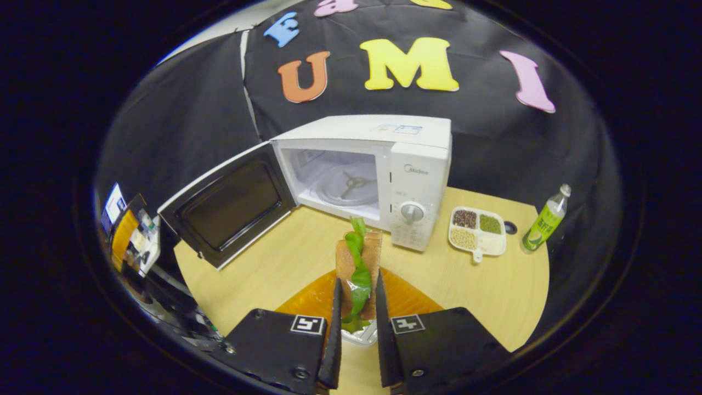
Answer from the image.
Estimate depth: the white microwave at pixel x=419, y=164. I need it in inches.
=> approximately 9.2 in
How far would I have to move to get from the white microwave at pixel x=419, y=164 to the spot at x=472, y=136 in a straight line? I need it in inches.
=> approximately 17.6 in
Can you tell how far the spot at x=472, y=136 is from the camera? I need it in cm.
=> approximately 47.0 cm
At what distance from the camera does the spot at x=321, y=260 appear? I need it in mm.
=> approximately 391 mm
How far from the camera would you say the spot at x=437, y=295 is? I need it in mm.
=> approximately 270 mm
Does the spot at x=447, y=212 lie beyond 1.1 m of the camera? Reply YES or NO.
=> NO
